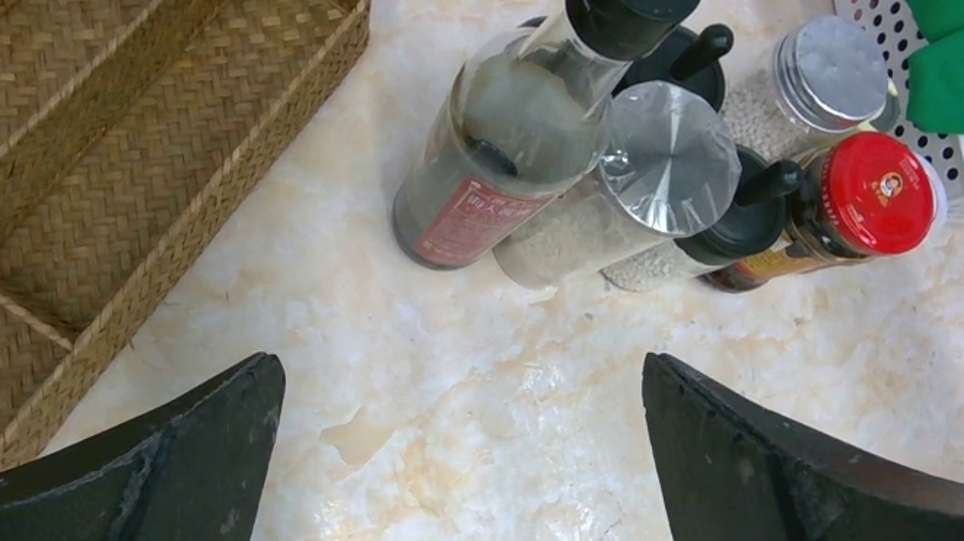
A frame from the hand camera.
How far apart sideways are the gripper tips and the black cap at (743, 235), and in what direction? Tell me briefly.
=> Best guess: 5.7 inches to the right.
How far does the hand have to reach forward to get level with the black cap at (743, 235)? Tell me briefly.
=> About 5.8 inches, forward only.
What is the depth value of the woven tray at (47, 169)? Answer in a sentence.
=> The camera is 13.0 inches from the woven tray.
